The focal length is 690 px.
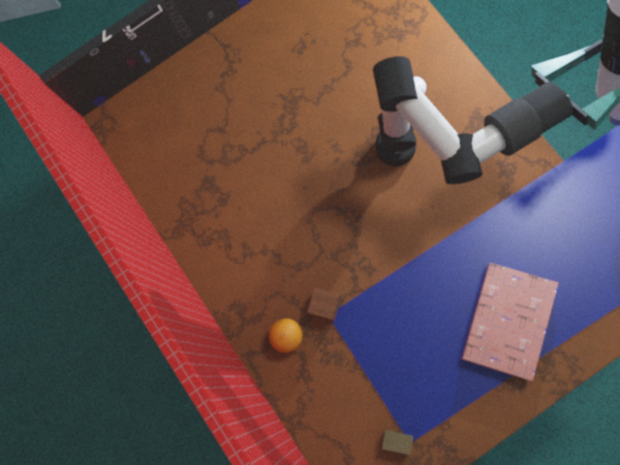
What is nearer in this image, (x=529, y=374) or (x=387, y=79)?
(x=387, y=79)

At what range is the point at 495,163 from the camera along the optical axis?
1330 millimetres

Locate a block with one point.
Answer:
(397, 442)

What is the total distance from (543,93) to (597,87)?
0.15m

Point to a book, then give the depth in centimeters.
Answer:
(510,321), 123.6 centimeters

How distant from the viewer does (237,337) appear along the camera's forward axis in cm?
131.3

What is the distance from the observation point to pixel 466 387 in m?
1.25

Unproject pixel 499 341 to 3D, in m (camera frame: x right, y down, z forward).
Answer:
(0.336, 0.193, 1.231)

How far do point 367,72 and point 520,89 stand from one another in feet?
2.70

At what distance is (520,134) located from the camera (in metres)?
1.07

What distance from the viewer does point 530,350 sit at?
1.22m

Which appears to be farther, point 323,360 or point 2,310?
point 2,310

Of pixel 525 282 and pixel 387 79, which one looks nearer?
pixel 387 79

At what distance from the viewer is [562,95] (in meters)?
1.08

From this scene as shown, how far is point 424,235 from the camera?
4.316ft

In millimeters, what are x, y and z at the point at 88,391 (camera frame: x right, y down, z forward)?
(-635, 457, 1991)

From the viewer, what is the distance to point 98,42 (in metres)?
1.28

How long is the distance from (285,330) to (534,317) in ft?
1.46

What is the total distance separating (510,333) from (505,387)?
0.323 ft
